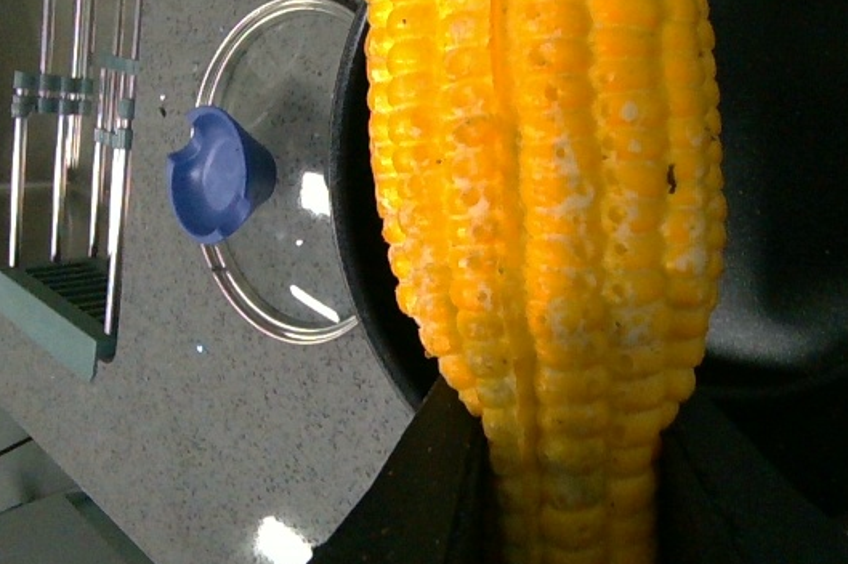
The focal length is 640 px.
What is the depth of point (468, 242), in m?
0.07
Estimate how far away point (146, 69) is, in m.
0.38
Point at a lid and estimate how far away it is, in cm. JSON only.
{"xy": [271, 71], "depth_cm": 32.0}
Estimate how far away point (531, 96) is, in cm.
7.0
